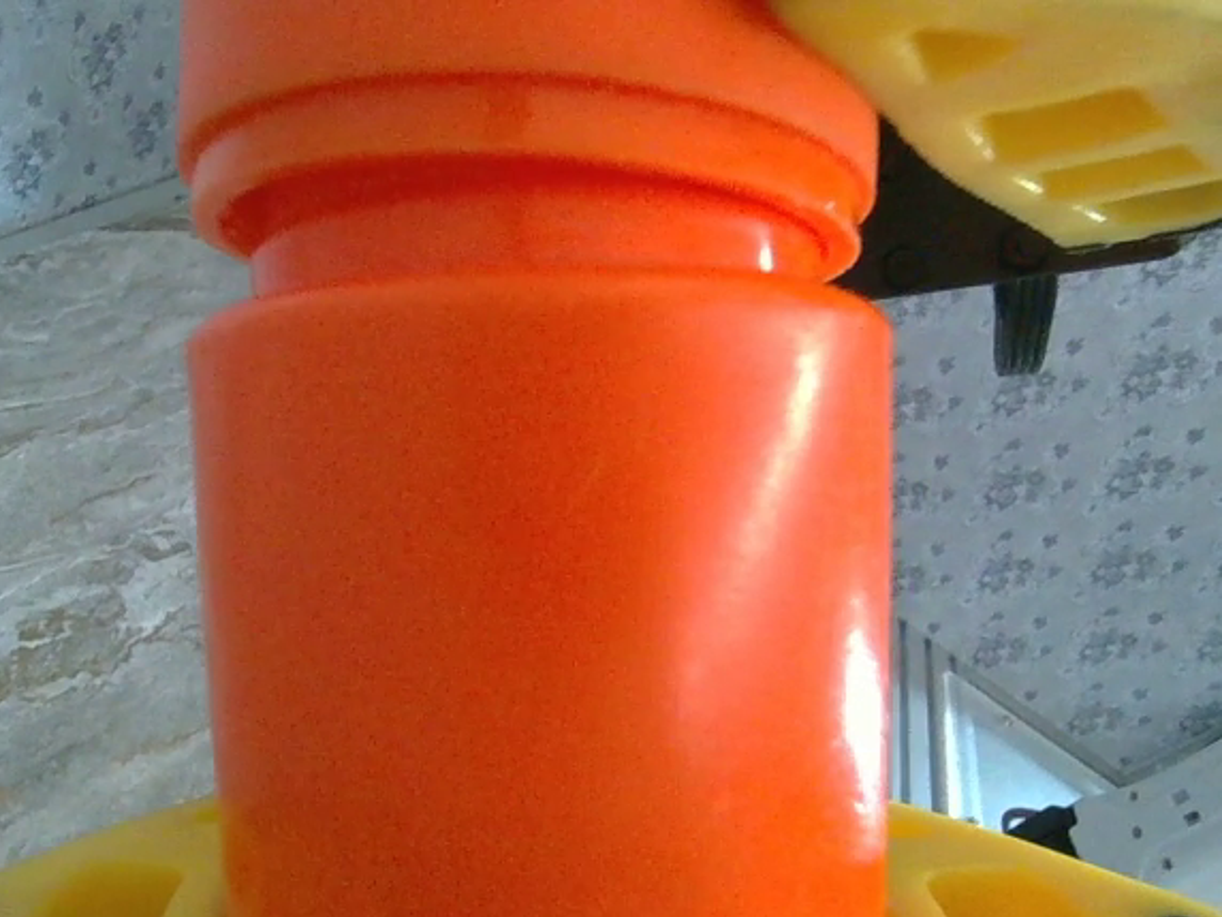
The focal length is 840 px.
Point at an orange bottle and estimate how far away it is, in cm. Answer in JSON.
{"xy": [541, 405], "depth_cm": 4.9}
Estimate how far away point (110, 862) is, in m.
0.069
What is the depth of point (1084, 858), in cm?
43.6
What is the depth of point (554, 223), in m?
0.052
